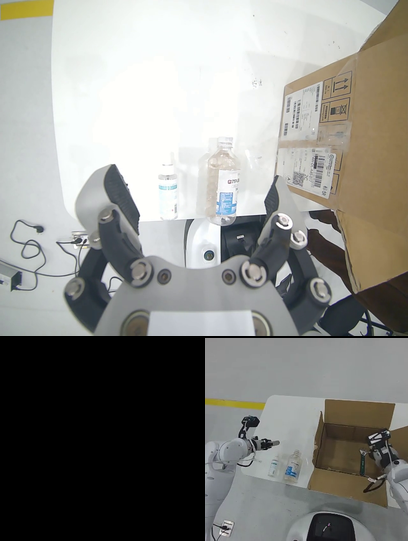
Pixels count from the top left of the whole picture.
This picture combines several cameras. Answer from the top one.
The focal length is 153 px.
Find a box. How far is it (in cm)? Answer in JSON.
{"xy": [315, 140], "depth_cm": 26.3}
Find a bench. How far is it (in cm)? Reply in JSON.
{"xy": [159, 79], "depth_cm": 29.5}
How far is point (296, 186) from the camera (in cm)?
30.4
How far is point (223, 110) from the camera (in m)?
0.328
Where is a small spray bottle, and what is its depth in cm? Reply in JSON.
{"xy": [168, 190], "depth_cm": 30.2}
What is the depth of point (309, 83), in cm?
27.2
